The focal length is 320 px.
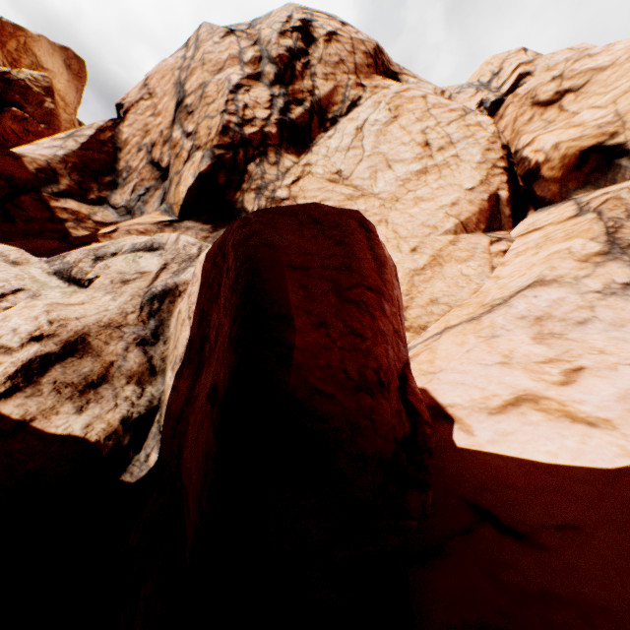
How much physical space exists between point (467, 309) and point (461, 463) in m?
6.00

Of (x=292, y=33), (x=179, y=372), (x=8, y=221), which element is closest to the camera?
(x=179, y=372)

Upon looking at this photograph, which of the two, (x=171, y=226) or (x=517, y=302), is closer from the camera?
(x=517, y=302)

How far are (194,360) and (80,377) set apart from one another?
6.38ft

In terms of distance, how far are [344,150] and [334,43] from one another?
8.02 meters

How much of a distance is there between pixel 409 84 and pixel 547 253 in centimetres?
1784

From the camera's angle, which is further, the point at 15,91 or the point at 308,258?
the point at 15,91

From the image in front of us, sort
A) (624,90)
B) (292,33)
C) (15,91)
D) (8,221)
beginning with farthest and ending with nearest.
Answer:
(15,91) → (292,33) → (8,221) → (624,90)

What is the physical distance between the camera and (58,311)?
452 cm

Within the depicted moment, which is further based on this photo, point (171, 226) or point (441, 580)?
point (171, 226)

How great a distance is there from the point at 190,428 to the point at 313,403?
148 cm

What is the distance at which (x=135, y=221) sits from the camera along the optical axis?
13.8 meters

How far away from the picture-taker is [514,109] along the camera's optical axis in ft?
54.6

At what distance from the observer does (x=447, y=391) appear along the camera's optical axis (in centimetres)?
527

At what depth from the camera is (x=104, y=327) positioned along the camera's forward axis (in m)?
4.73

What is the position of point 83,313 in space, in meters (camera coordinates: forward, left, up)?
(4.76, 3.50, 0.02)

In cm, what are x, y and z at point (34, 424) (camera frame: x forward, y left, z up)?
(366, 325, -127)

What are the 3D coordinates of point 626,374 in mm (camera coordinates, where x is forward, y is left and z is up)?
(4793, -4741, -906)

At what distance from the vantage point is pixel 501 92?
19.3 metres

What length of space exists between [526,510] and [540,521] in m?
0.14

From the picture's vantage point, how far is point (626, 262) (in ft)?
25.1

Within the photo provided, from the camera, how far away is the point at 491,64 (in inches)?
806

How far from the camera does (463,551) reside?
2783 mm
